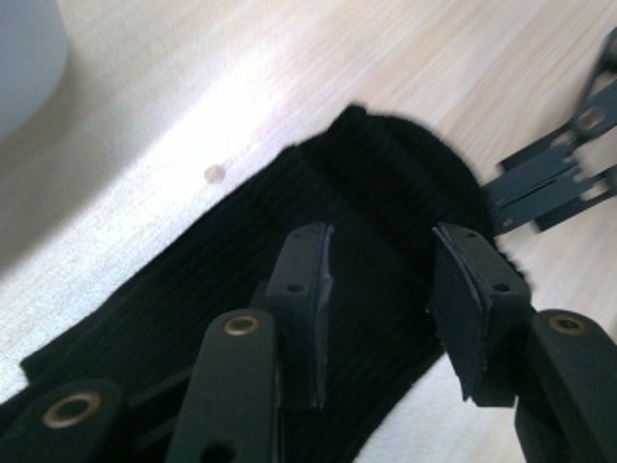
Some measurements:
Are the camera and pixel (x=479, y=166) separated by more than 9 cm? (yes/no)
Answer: yes
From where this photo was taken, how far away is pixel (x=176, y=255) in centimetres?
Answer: 10.3 cm
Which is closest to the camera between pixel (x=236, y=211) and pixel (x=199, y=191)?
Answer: pixel (x=236, y=211)
